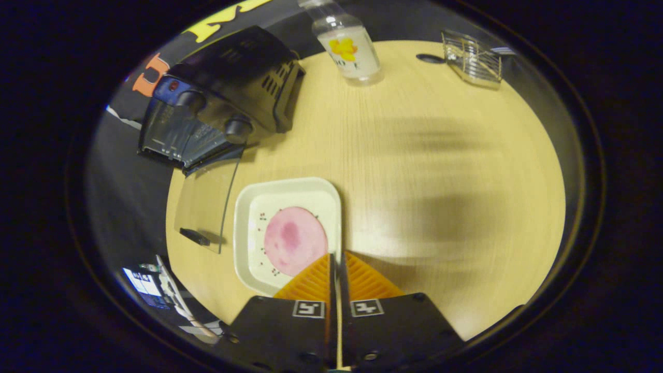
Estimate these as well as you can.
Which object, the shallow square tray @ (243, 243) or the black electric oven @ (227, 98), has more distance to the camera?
the shallow square tray

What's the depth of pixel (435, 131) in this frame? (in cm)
approximately 14.2 centimeters

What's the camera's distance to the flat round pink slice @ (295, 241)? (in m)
approximately 0.165 meters

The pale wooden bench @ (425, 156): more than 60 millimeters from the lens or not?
yes

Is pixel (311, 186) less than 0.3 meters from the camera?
yes

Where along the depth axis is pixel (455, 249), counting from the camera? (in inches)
approximately 4.3 inches

